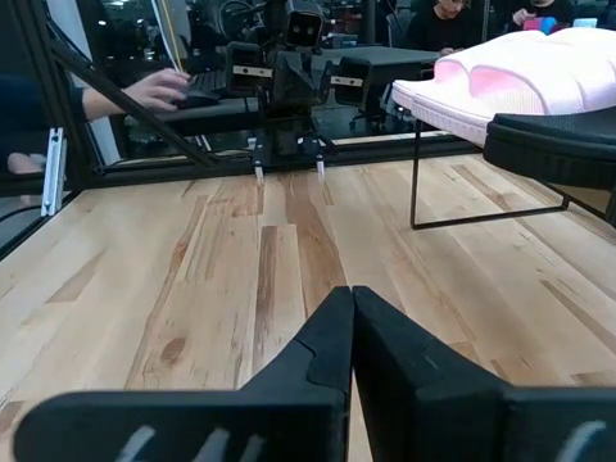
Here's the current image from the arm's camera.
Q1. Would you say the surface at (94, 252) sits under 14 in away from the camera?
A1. No

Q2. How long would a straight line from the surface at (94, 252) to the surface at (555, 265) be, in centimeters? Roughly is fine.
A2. 52 cm

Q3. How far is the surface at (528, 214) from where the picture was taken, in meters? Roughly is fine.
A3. 0.51 m

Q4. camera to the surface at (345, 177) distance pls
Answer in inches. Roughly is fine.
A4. 27 in

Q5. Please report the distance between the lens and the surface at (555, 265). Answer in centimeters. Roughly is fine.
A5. 41 cm

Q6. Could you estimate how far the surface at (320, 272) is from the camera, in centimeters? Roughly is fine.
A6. 43 cm

